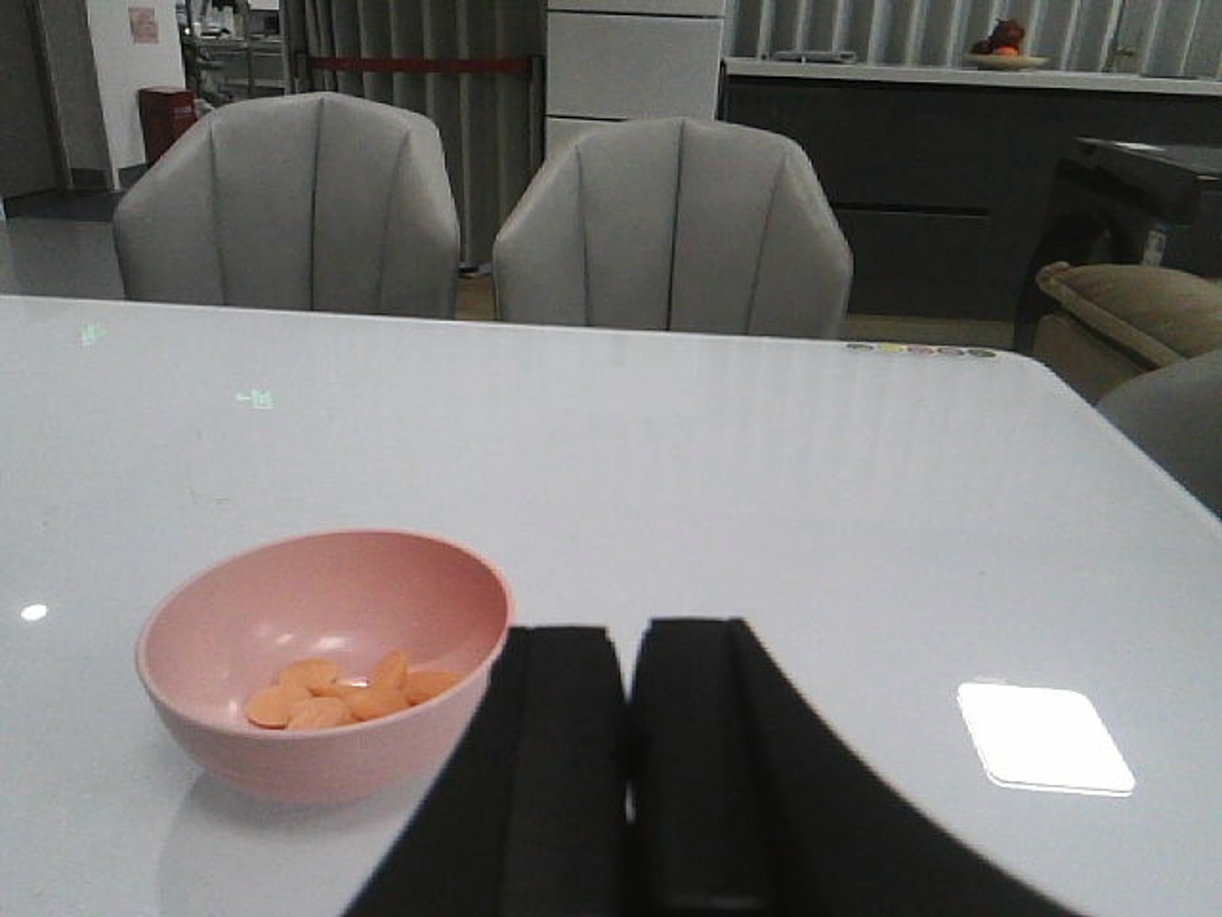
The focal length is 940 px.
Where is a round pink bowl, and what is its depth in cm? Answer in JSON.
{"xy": [346, 597], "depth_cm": 41.3}
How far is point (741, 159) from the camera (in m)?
1.263
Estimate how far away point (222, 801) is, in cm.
34.7
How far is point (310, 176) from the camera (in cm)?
135.3
